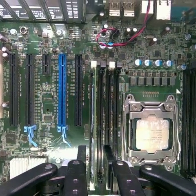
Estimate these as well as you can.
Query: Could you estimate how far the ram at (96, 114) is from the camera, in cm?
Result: I'd say 20.9 cm.
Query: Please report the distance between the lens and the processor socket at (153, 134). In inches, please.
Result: About 8.4 in.
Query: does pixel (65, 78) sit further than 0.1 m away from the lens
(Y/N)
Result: Y.
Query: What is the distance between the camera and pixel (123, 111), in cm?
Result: I'd estimate 21.2 cm.
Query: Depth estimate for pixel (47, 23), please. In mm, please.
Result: Its depth is about 204 mm.
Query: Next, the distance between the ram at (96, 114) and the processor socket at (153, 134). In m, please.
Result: The distance is about 0.078 m.
